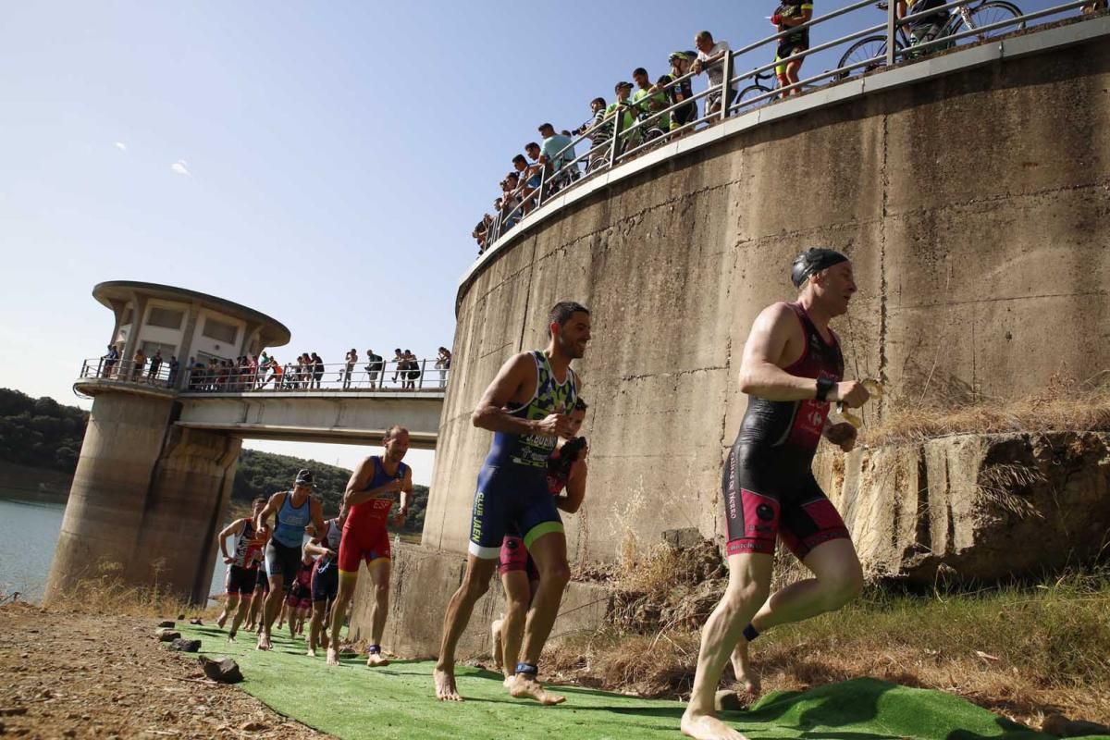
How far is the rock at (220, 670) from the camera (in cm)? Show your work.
Edge pixels: (198, 657), (243, 680)
Actual size ≈ 26.5 cm
Size in the image = √((243 - 198)² + (680 - 657)²) = 51 px
Focal length ≈ 750 px
Depth = focal length · actual size / size in the image = 750 · 26.5 / 51 = 389.7 cm
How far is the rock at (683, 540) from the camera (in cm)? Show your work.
Edge pixels: (662, 540), (703, 536)
Actual size ≈ 39.1 cm
Size in the image = √((703 - 662)² + (540 - 536)²) = 41 px
Depth = focal length · actual size / size in the image = 750 · 39.1 / 41 = 715.2 cm
